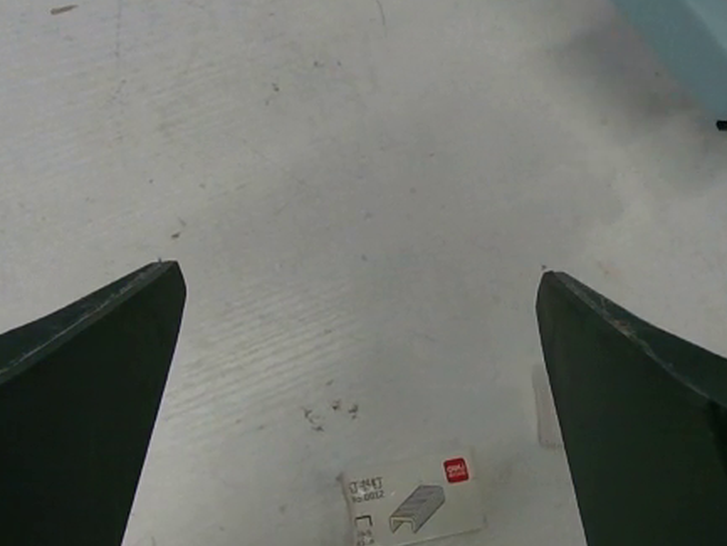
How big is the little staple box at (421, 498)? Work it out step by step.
Real size ~ 4.9 cm
Edge pixels: (350, 511), (478, 488)
Apparent size = sqrt((478 - 350)**2 + (511 - 488)**2) = 130 px
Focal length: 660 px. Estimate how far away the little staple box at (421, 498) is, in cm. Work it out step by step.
Depth = focal length * real size / apparent size = 660 * 4.9 / 130 = 24.9 cm
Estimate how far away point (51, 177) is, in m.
0.29
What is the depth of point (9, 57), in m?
0.31
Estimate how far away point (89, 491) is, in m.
0.11
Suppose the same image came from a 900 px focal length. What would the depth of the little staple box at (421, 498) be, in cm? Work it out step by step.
Depth = focal length * real size / apparent size = 900 * 4.9 / 130 = 33.9 cm
